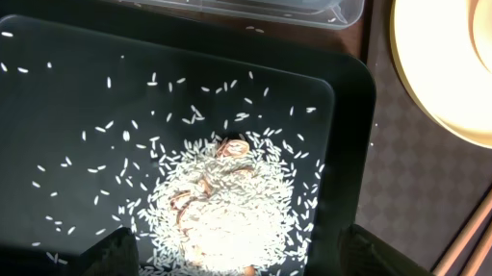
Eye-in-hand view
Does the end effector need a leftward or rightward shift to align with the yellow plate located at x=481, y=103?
right
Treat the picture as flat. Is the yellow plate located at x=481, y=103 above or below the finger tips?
above
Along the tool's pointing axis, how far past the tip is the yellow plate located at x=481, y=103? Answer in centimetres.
16.8
